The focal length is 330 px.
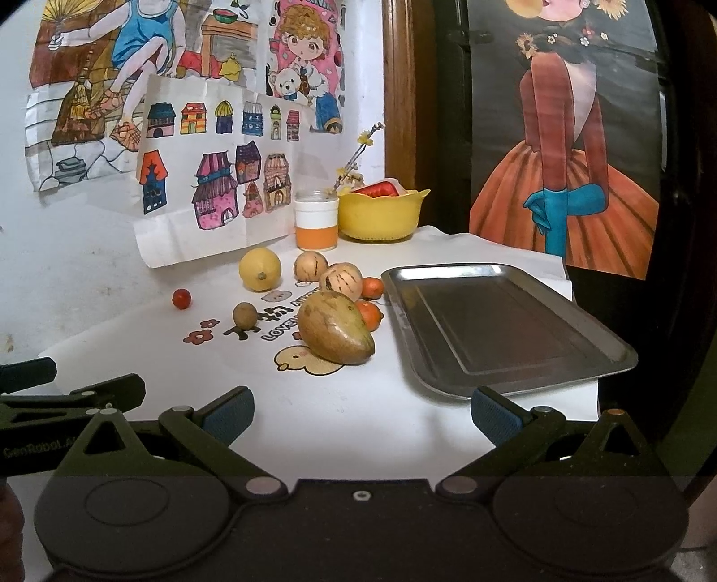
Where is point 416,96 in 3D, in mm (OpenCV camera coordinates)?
(131, -511, 679)

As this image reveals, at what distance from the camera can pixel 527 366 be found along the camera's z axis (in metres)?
0.250

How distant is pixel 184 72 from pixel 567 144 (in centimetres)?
91.4

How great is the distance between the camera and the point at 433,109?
2.590 feet

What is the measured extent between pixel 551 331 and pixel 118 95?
55.7 cm

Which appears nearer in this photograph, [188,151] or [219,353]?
[219,353]

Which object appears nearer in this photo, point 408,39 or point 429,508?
point 429,508

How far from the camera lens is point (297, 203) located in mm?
570

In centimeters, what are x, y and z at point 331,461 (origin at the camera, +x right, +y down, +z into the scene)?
(-1.7, 8.7, 17.6)

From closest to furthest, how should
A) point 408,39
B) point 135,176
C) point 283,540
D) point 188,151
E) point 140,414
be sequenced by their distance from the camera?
point 283,540 → point 140,414 → point 135,176 → point 188,151 → point 408,39

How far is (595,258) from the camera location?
0.801 m

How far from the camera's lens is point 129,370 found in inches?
9.64

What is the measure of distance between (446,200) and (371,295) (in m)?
0.678

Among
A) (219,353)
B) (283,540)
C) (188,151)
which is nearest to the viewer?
(283,540)

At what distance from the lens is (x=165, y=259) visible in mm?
371

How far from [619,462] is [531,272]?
20.33 inches

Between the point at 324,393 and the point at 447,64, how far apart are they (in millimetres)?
981

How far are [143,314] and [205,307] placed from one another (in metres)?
0.083

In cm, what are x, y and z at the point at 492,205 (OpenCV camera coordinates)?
(37.9, -30.2, 88.8)

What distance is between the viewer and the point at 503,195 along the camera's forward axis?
33.93 inches

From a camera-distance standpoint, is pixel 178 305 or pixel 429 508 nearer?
pixel 429 508

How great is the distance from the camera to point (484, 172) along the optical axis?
85.9 centimetres

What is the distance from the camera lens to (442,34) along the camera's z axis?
0.722 metres
